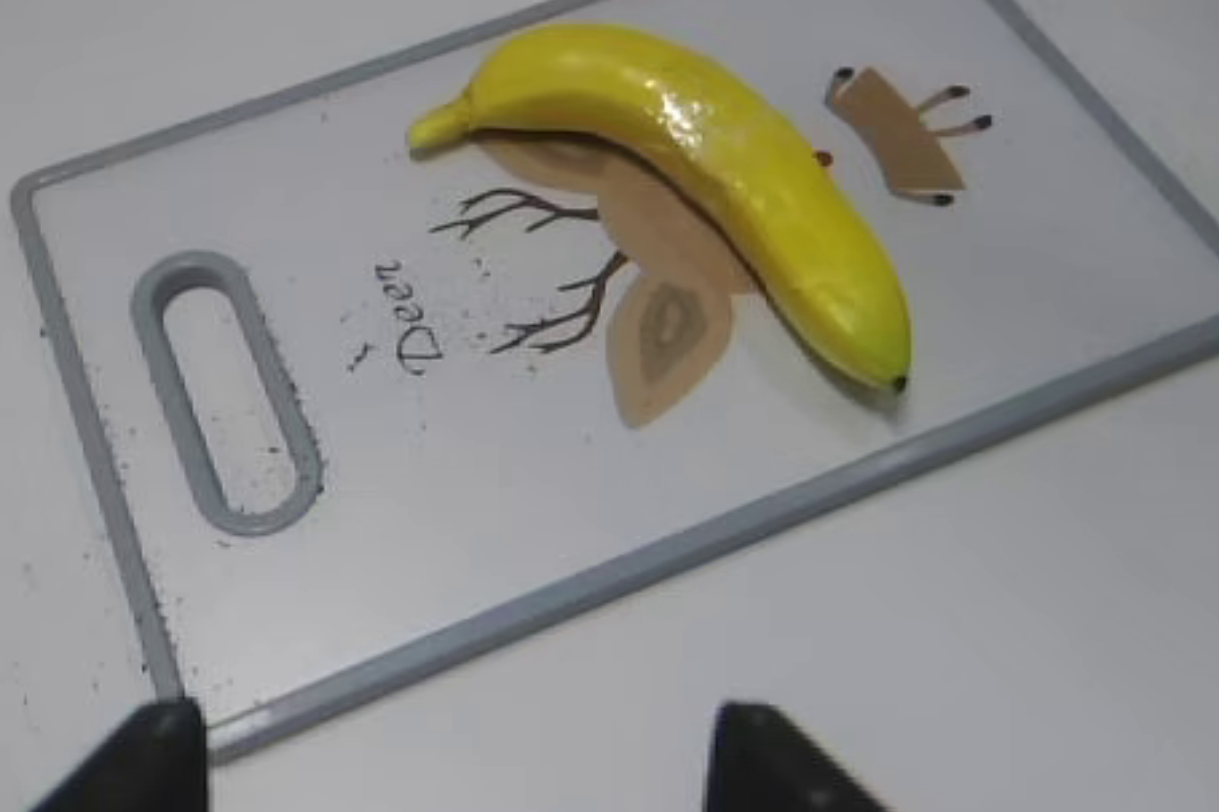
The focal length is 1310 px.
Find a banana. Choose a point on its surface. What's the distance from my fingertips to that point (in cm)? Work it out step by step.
Where the fingertips would meet: at (457, 807), depth ≈ 12.0 cm
Banana: at (636, 89), depth ≈ 41.7 cm
Forward = object depth − fingertip depth = 41.7 − 12.0 = 29.7 cm
Right of the fingertips ≈ 6.2 cm
Down from the fingertips ≈ -14.7 cm
Distance = √(forward² + right² + down²) = √(29.7² + 6.2² + (-14.7)²) = 33.7 cm
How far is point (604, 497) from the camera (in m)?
0.39
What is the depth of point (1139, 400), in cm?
39.1
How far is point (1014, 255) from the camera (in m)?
0.41
